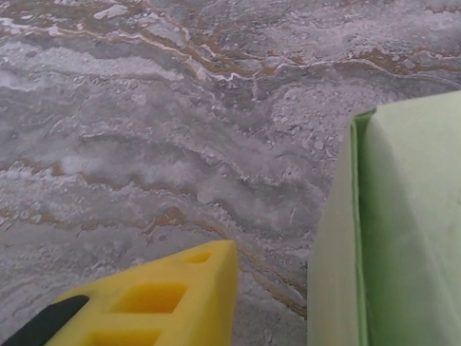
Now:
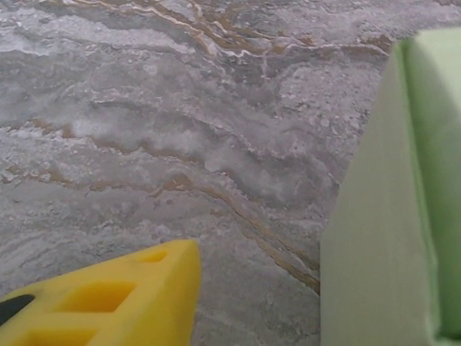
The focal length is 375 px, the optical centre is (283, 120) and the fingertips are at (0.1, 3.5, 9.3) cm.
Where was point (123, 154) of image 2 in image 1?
[113, 190]
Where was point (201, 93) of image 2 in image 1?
[190, 121]
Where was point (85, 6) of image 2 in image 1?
[71, 36]
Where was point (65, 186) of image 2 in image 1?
[56, 227]
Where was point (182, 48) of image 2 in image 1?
[170, 75]
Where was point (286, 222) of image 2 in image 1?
[282, 253]
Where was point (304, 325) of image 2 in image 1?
out of view
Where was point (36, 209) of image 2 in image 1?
[27, 253]
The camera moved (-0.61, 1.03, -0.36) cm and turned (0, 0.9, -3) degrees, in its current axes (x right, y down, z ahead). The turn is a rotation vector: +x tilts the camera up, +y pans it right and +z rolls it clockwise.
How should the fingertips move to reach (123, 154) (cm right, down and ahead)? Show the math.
In image 1: (113, 190)
Lens distortion: small
Corrected for the turn = (113, 190) rotated by (0, -0.9, 3) degrees = (102, 181)
Parallax in y = 181 - 154 = 27 px
Pixels from centre = 181 - 120 = 61 px
Depth = (focal length * move down - pixels from centre * move ahead) / parallax = (375 * 1.03 - 61 * (-0.36)) / 27 = (386.25 - (-21.96)) / 27 = 408.21 / 27 = 15.1 cm
Right of the camera = (x - centre x) * depth / focal length = (123 - 283) * 15.1 / 375 = -6.4 cm
Down from the camera = (y - centre y) * depth / focal length = (154 - 120) * 15.1 / 375 = 1.4 cm
Offset = (right, down, depth) - fingertips = (-6.4, 1.4, 15.1) - (0.1, 3.5, 9.3) = (-6.5, -2.1, 5.8) cm
Is that point where the fingertips would close? no
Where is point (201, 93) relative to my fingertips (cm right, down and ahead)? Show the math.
In image 1: (190, 121)
Lens distortion: small
Corrected for the turn = (190, 121) rotated by (0, -0.9, 3) degrees = (184, 116)
Parallax in y = 116 - 93 = 23 px
Pixels from centre = 116 - 120 = -4 px
Depth = (focal length * move down - pixels from centre * move ahead) / parallax = (375 * 1.03 - (-4) * (-0.36)) / 23 = (386.25 - 1.44) / 23 = 384.81 / 23 = 16.7 cm
Right of the camera = (x - centre x) * depth / focal length = (201 - 283) * 16.7 / 375 = -3.7 cm
Down from the camera = (y - centre y) * depth / focal length = (93 - 120) * 16.7 / 375 = -1.2 cm
Offset = (right, down, depth) - fingertips = (-3.7, -1.2, 16.7) - (0.1, 3.5, 9.3) = (-3.8, -4.7, 7.4) cm
Is that point where the fingertips would close? no
